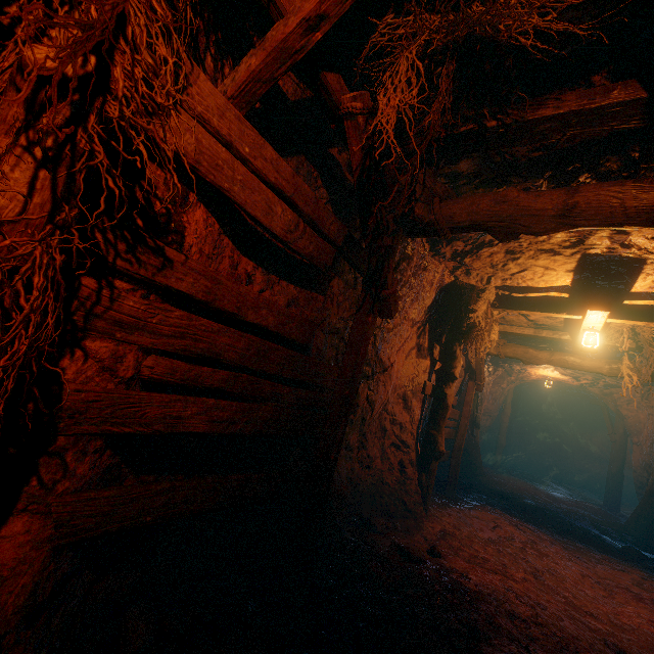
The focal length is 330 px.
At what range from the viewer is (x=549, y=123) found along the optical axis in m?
2.43

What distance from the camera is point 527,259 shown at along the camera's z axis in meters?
5.08

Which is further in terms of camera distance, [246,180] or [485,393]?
[485,393]

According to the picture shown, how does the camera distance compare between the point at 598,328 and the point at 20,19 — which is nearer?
the point at 20,19

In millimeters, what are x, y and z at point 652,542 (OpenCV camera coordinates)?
(8126, 5370, 8164)

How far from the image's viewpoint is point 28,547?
4.66 feet

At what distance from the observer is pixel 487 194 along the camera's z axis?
9.98 ft

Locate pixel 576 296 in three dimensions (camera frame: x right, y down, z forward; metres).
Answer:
(4.49, -0.54, 5.88)

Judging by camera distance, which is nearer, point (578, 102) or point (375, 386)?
point (578, 102)

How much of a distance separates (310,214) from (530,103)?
185 centimetres

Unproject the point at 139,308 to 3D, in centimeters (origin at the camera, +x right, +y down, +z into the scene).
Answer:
(-99, -10, 172)

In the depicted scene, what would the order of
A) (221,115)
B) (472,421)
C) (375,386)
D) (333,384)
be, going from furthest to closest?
(472,421) → (375,386) → (333,384) → (221,115)

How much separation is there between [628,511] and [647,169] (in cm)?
1783

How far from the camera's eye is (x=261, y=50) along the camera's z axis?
6.40ft

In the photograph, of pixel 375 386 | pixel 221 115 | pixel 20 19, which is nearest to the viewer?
pixel 20 19

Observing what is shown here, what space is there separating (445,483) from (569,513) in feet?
13.8

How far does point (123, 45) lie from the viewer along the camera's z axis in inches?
45.4

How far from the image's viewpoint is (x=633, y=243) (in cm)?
385

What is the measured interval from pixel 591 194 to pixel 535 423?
2036 centimetres

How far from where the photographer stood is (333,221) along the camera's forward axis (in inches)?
117

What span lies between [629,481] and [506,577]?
718 inches

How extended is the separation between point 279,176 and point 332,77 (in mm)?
773

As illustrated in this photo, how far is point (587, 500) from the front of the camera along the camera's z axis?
1403cm
